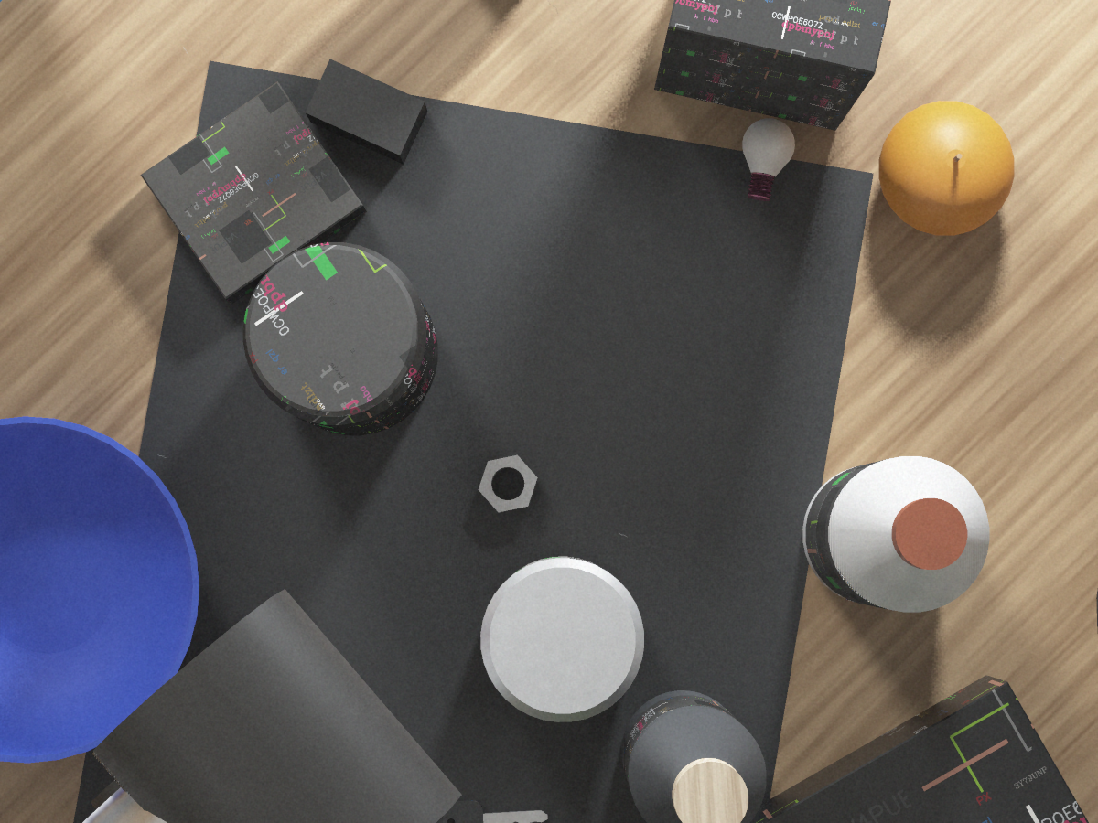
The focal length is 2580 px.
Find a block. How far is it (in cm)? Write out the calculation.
Position in the image: (366, 111)
Edges: (316, 88), (417, 134)
Size in the image = sqrt((417 - 316)^2 + (134 - 88)^2) = 111 px
True size ≈ 5.4 cm
Distance from the camera = focal length * true size / size in the image = 2580 * 5.4 / 111 = 125.5 cm
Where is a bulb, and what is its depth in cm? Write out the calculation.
Position in the image: (767, 154)
Edges: (768, 118), (768, 200)
Size in the image = 200 - 118 = 82 px
True size ≈ 4.0 cm
Distance from the camera = focal length * true size / size in the image = 2580 * 4.0 / 82 = 125.9 cm
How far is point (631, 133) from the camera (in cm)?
128.1
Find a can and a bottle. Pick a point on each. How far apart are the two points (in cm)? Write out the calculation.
Can: at (562, 639), depth ≈ 115.9 cm
Bottle: at (897, 534), depth ≈ 107.2 cm
Gap across the image ≈ 14.8 cm
Depth gap = 115.9 - 107.2 = 8.7 cm
Total distance = sqrt(gap across the image^2 + depth gap^2) = sqrt(14.8^2 + 8.7^2) = 17.2 cm
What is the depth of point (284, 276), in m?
1.13
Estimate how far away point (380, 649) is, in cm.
126.9
